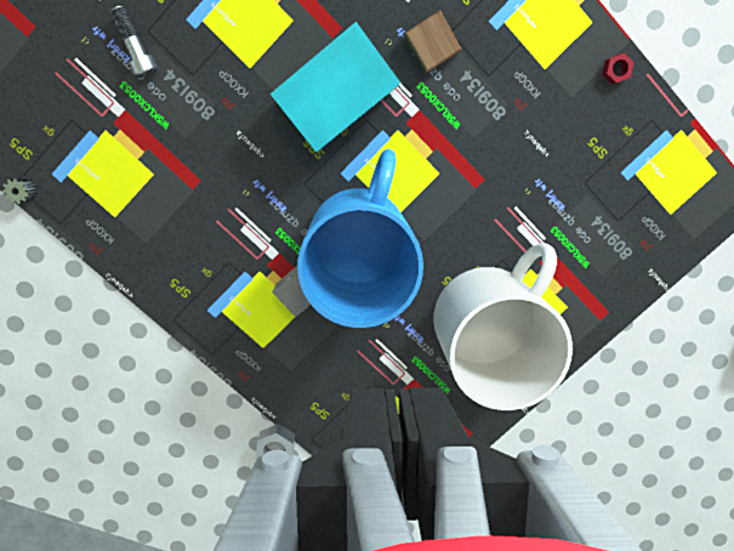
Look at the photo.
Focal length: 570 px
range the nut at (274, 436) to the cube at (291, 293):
5.4 inches
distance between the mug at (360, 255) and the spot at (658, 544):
16.5 inches
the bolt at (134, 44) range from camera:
16.6 inches
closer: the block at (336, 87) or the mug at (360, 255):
the block
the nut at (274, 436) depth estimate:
19.8 inches
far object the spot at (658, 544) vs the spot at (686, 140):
the spot at (658, 544)
